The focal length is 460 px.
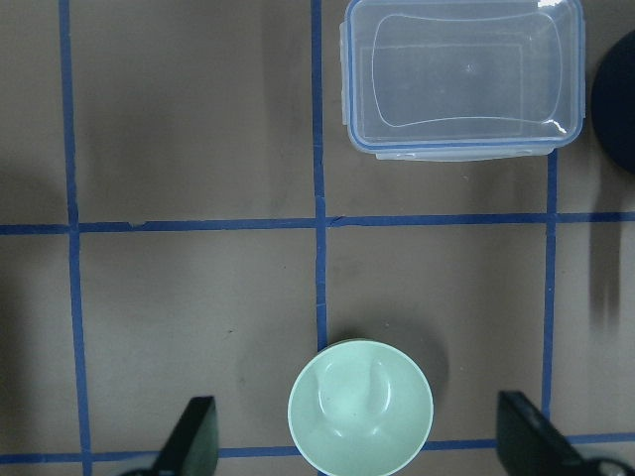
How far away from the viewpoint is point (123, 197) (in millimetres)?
455

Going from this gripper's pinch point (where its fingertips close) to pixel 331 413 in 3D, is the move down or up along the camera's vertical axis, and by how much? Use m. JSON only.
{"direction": "down", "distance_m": 0.124}

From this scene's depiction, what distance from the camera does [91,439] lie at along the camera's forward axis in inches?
18.64

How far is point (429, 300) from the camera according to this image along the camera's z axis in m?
0.474

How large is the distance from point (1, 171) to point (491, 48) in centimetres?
47.3

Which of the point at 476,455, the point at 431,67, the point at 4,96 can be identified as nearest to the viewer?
the point at 431,67

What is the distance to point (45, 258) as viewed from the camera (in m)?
0.457

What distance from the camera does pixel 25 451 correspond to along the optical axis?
472mm

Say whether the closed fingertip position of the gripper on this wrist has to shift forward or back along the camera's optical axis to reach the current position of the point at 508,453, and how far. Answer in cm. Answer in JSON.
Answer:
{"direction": "back", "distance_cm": 2.2}

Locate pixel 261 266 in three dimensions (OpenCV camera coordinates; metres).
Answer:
(-0.063, 0.032, 0.465)

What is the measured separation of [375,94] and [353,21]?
2.41 inches

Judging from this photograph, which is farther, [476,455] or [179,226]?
[476,455]

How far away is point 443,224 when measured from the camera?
469 millimetres

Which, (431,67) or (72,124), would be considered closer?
(431,67)

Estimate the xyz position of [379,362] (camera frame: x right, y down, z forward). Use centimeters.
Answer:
(5.7, 13.0, 46.8)

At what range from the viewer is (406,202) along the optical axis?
465mm

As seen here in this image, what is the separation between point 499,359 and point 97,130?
47.0 cm

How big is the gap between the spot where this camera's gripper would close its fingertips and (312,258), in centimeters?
31.0

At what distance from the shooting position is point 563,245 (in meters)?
0.474

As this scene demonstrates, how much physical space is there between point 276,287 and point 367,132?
183 mm

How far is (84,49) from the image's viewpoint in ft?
1.453

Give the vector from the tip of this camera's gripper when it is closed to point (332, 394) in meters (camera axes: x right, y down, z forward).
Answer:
(-0.001, 0.104, 0.313)

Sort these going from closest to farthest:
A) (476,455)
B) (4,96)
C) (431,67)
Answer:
1. (431,67)
2. (4,96)
3. (476,455)

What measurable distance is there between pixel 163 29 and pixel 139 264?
0.232 metres

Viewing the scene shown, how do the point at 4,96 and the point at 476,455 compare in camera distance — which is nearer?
the point at 4,96

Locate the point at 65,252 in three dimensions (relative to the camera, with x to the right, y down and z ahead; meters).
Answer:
(-0.257, 0.018, 0.457)

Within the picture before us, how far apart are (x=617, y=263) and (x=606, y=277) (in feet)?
0.060
